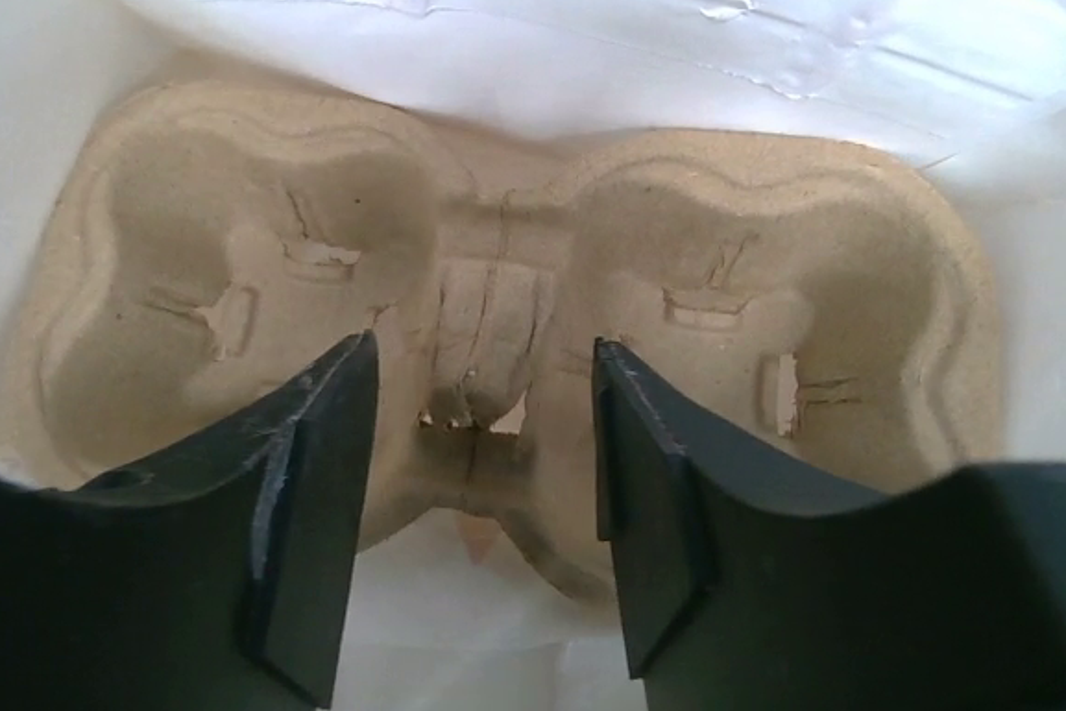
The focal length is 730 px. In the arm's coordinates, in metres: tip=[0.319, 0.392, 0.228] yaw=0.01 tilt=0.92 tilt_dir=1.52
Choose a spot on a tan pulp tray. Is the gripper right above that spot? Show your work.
Tan pulp tray: pixel (241, 226)
Going straight down, the gripper lands at: (482, 357)
Error right in the image ≈ -0.057 m
Error up in the image ≈ 0.030 m
Image right, in the arm's axes = (cos(yaw), sin(yaw)) = (cos(0.01), sin(0.01)) = (1.000, 0.010)
Image up, in the arm's axes = (-sin(yaw), cos(yaw)) = (-0.010, 1.000)
Move = error right × image right + error up × image up = -0.057 × (1.000, 0.010) + 0.030 × (-0.010, 1.000) = (-0.057, 0.029) m
Target = tip + move = (0.319, 0.392) + (-0.057, 0.029) = (0.262, 0.421) m
Length of the move = √((-0.057)² + 0.029²) = 0.064 m
Lined up (within 0.02 m)? 0.064 ≥ 0.02, so no
